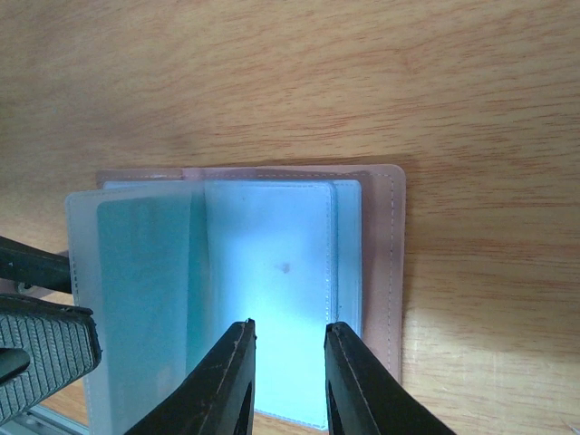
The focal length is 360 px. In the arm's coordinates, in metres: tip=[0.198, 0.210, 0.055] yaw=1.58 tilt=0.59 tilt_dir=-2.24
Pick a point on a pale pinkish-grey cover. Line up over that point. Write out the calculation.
Pale pinkish-grey cover: at (391, 264)
Going straight down, the gripper lands at: (338, 299)
Gap right in the picture ≈ 0.016 m
Gap up in the picture ≈ 0.013 m
Picture right, in the arm's axes = (cos(yaw), sin(yaw)) = (cos(1.58), sin(1.58)) = (-0.009, 1.000)
Picture up, in the arm's axes = (-sin(yaw), cos(yaw)) = (-1.000, -0.009)
Move = gap right × picture right + gap up × picture up = 0.016 × (-0.009, 1.000) + 0.013 × (-1.000, -0.009) = (-0.013, 0.016) m
Target = tip + move = (0.198, 0.210) + (-0.013, 0.016) = (0.185, 0.226) m
Distance to move = √((-0.013)² + 0.016²) = 0.021 m
Lined up before moving (within 0.02 m)? 0.021 ≥ 0.02, so no
